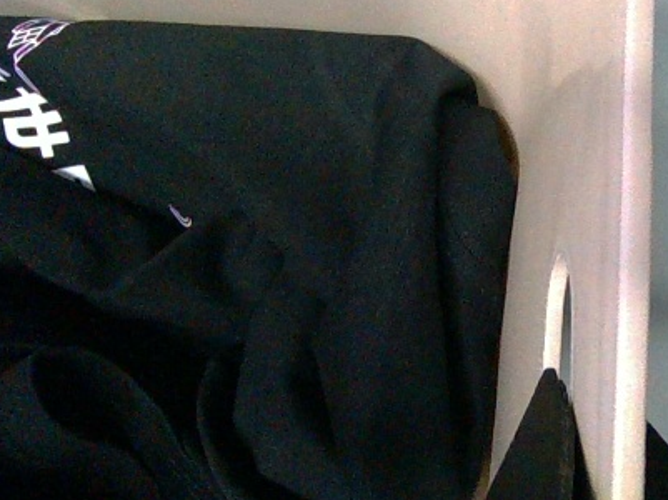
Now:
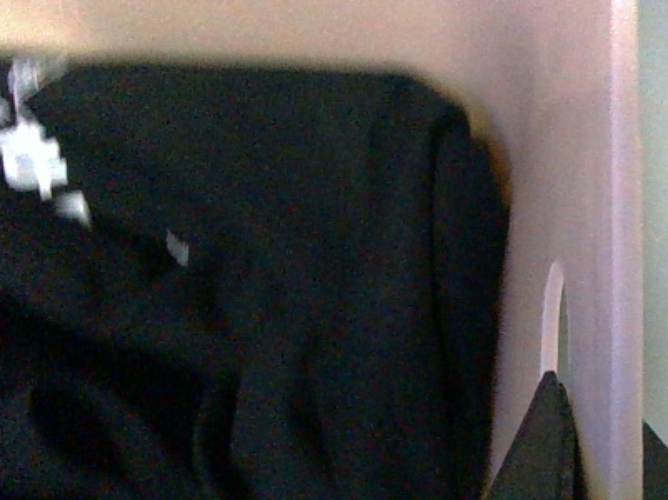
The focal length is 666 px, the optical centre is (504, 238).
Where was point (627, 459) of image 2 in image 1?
on the gripper
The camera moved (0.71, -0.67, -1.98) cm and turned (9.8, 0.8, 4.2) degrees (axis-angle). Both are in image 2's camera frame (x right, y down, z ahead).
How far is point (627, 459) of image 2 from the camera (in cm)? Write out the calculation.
Match in image 1: it moves with the camera, so can't triangulate
Estimated depth: about 7.4 cm
